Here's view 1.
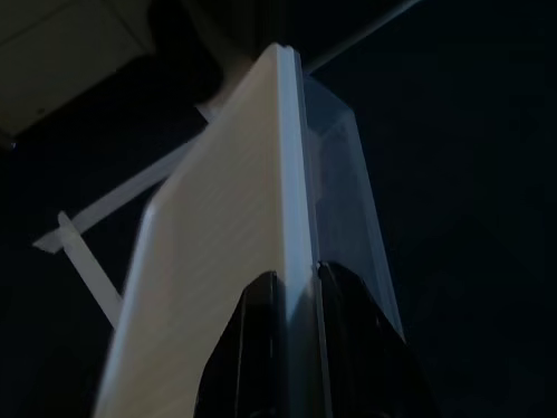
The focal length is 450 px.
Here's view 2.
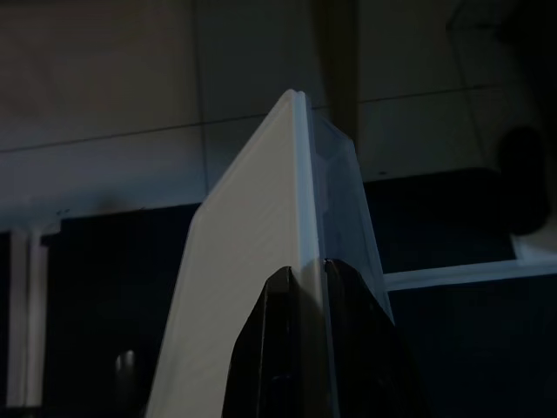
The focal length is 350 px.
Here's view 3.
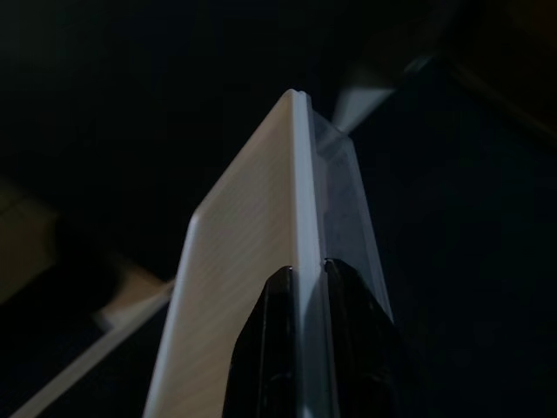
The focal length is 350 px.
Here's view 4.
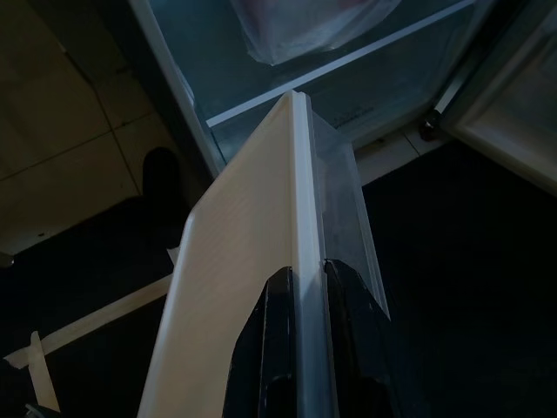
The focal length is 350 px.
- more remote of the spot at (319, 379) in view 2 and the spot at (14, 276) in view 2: The spot at (14, 276) in view 2
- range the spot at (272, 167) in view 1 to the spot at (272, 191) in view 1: 13 millimetres
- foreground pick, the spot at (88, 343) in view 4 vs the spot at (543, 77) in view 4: The spot at (543, 77) in view 4
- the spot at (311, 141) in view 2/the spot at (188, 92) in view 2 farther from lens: The spot at (188, 92) in view 2
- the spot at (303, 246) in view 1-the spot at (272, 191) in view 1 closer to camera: The spot at (303, 246) in view 1
